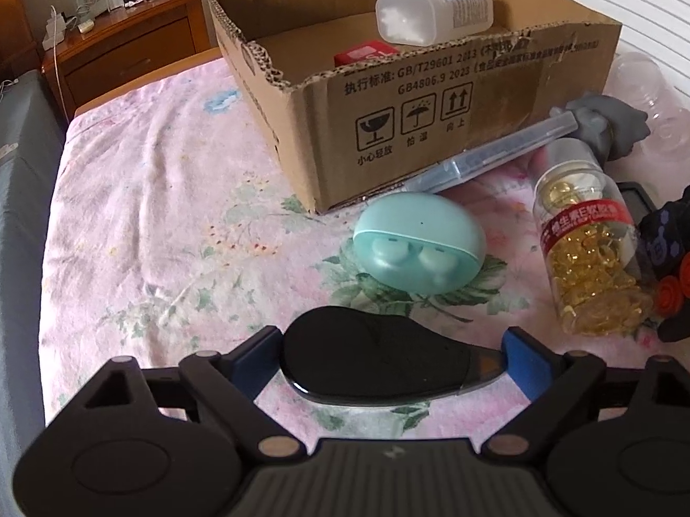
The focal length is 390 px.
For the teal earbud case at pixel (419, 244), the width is 6 centimetres.
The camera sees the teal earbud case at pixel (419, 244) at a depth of 16 centimetres.
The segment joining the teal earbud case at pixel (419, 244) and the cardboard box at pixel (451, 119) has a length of 8 centimetres.
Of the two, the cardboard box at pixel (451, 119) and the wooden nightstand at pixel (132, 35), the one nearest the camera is the cardboard box.
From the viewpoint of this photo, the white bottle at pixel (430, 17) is 26 centimetres away.
